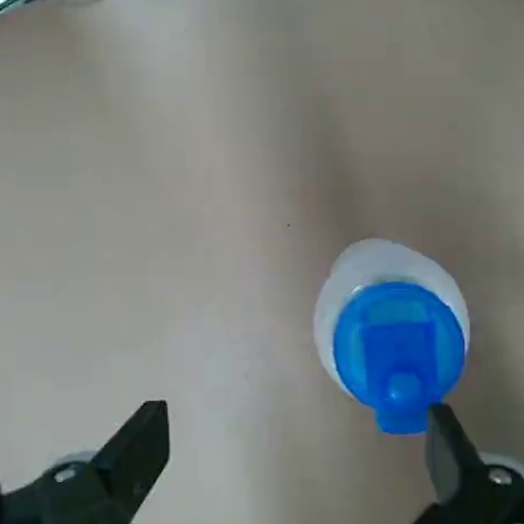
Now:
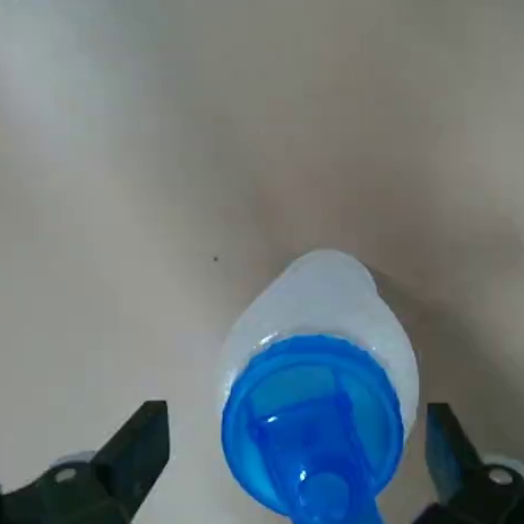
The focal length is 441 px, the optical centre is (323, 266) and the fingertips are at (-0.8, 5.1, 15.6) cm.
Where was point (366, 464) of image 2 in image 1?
[437, 373]
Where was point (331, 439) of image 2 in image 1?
[415, 351]
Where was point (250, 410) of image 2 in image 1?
[364, 319]
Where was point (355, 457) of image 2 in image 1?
[430, 367]
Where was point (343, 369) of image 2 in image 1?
[432, 307]
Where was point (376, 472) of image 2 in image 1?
[442, 381]
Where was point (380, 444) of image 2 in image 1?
[449, 360]
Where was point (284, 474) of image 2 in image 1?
[377, 372]
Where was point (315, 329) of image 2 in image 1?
[411, 282]
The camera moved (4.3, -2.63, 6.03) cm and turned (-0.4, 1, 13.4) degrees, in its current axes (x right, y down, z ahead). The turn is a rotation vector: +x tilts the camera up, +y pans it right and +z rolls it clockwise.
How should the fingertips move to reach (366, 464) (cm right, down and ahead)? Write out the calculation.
Match in image 1: (437, 373)
Lens distortion: small
With the camera's turn undone = (437, 373) rotated by (0.4, -1, -13.4) degrees = (450, 341)
Parallax in y = 341 - 464 = -123 px
Pixels from centre = 341 - 266 = 75 px
Depth = (focal length * move down - pixels from centre * move ahead) / parallax = (441 * (-2.63) - 75 * 6.03) / (-123) = (-1159.83 - 452.25) / (-123) = -1612.08 / (-123) = 13.1 cm
Right of the camera = (x - centre x) * depth / focal length = (366 - 323) * 13.1 / 441 = 1.3 cm
Down from the camera = (y - centre y) * depth / focal length = (464 - 266) * 13.1 / 441 = 5.9 cm
Offset = (right, down, depth) - fingertips = (1.3, 5.9, 13.1) - (-0.8, 5.1, 15.6) = (2.1, 0.8, -2.5) cm
Is that point where the fingertips would close? maybe
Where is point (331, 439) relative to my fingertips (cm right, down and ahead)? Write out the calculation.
Match in image 1: (415, 351)
Lens distortion: small
With the camera's turn undone = (415, 351) rotated by (0.4, -1, -13.4) degrees = (424, 325)
Parallax in y = 325 - 439 = -114 px
Pixels from centre = 325 - 266 = 59 px
Depth = (focal length * move down - pixels from centre * move ahead) / parallax = (441 * (-2.63) - 59 * 6.03) / (-114) = (-1159.83 - 355.77) / (-114) = -1515.6 / (-114) = 13.3 cm
Right of the camera = (x - centre x) * depth / focal length = (331 - 323) * 13.3 / 441 = 0.2 cm
Down from the camera = (y - centre y) * depth / focal length = (439 - 266) * 13.3 / 441 = 5.2 cm
Offset = (right, down, depth) - fingertips = (0.2, 5.2, 13.3) - (-0.8, 5.1, 15.6) = (1.0, 0.1, -2.3) cm
Is that point where the fingertips would close? yes
